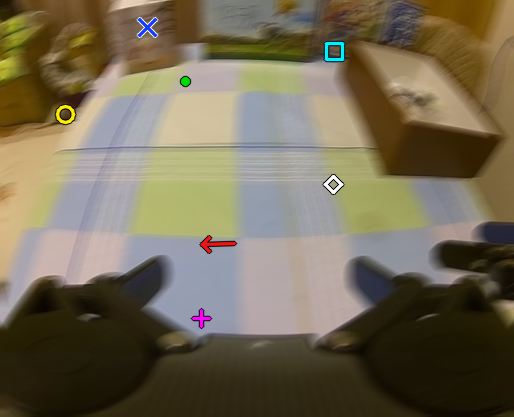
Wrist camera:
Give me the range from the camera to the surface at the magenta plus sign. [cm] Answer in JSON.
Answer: {"result_cm": 28.9}
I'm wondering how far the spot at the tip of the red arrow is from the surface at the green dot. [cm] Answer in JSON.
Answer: {"result_cm": 41.1}
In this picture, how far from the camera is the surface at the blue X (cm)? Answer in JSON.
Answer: {"result_cm": 50.1}
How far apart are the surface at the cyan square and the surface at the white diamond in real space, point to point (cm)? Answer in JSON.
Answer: {"result_cm": 49.0}
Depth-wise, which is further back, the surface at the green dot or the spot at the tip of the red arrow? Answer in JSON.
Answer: {"result": "surface at the green dot"}
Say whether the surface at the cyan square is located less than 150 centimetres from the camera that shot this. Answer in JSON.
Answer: {"result": true}
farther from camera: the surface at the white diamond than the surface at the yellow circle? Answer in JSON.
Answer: {"result": false}
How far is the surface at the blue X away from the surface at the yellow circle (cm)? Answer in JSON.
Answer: {"result_cm": 83.6}
